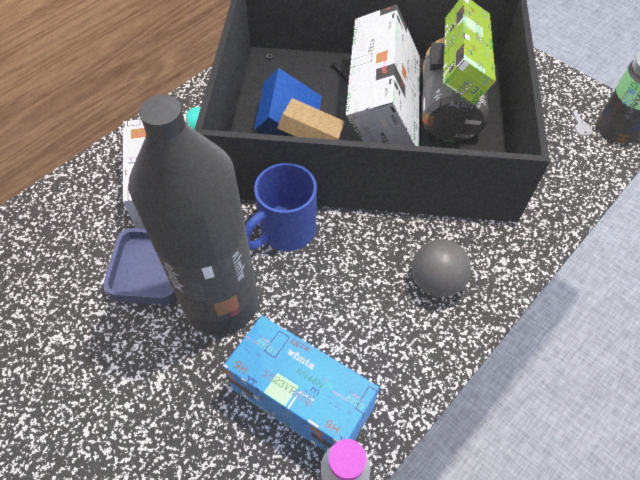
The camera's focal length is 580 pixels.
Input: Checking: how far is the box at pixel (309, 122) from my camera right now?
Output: Maybe 70.8 centimeters.
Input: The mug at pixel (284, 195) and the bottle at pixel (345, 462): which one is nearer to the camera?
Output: The bottle is in front.
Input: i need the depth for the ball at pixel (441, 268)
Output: Maybe 63.4 centimeters.
